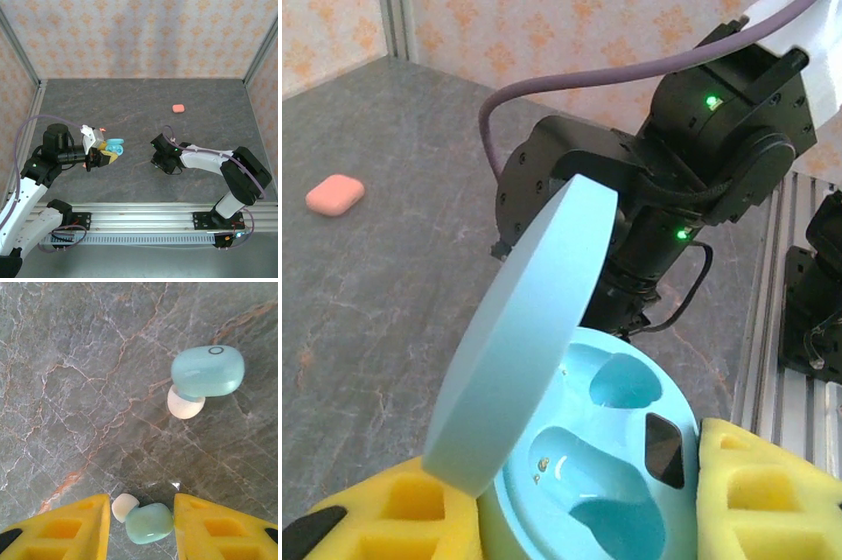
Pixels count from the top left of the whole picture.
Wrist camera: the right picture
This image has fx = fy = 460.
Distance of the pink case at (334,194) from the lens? The depth is 0.509 m.
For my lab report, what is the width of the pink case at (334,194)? It's about 0.062 m across.
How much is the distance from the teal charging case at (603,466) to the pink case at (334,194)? I'd say 0.531 m.
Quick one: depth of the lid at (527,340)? The depth is 0.062 m.
